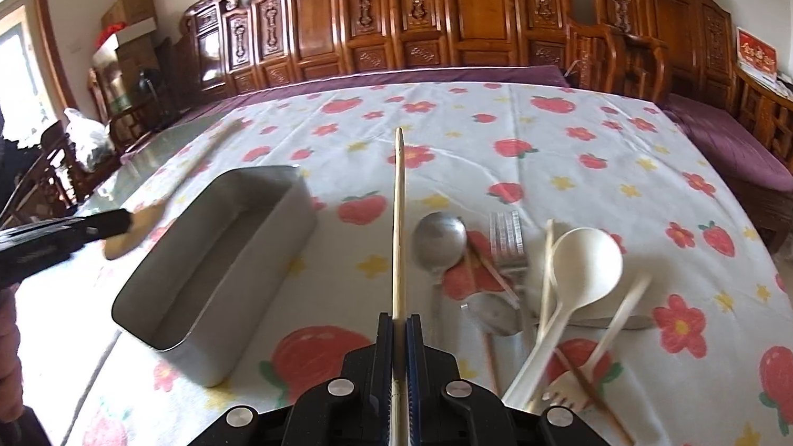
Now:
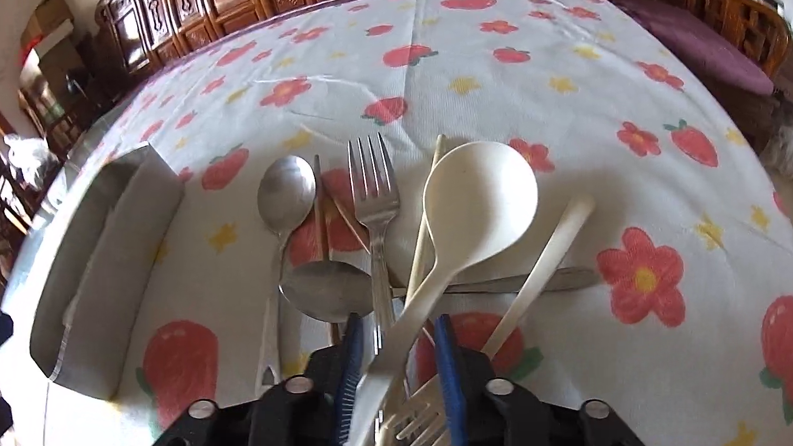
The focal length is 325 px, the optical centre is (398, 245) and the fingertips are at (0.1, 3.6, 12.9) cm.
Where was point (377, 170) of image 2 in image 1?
[515, 238]
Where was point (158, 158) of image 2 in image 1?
[304, 184]
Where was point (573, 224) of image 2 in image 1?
[639, 289]
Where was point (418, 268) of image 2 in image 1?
[547, 307]
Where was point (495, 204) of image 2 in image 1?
[595, 270]
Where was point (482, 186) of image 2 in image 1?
[587, 257]
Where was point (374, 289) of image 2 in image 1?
[522, 318]
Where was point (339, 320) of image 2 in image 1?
[499, 334]
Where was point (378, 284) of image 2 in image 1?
[523, 314]
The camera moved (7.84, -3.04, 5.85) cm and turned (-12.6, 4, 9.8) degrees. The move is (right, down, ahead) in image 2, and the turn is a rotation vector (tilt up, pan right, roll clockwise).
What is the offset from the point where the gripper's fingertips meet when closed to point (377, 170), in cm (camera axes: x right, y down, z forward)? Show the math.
Same point in image 1: (515, 238)
Lens distortion: small
With the camera's turn undone = (515, 238) rotated by (12.6, -4, -9.8) degrees = (485, 148)
Shift in x = 485 - 377 = 108 px
Pixels from centre = 485 - 398 = 87 px
Depth = (focal length * move right - pixels from centre * move ahead) / shift = (325 * 7.84 - 87 * 5.85) / 108 = (2548 - 508.95) / 108 = 2039.05 / 108 = 18.9 cm
Right of the camera ≈ -1.3 cm
Down from the camera ≈ -4.5 cm
From the fingertips = (right, down, depth) - fingertips = (-1.3, -4.5, 18.9) - (0.1, 3.6, 12.9) = (-1.4, -8.1, 6.0) cm
If I closed now, would that point be between the fingertips? no
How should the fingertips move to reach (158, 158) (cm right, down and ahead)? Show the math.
Same point in image 1: (304, 184)
Lens distortion: too large to triangulate
Depth by eye ≈ 20.6 cm
Right of the camera ≈ -19.8 cm
Down from the camera ≈ -7.2 cm
From the fingertips = (right, down, depth) - fingertips = (-19.8, -7.2, 20.6) - (0.1, 3.6, 12.9) = (-19.9, -10.8, 7.7) cm
If I closed now, would that point be between the fingertips? no
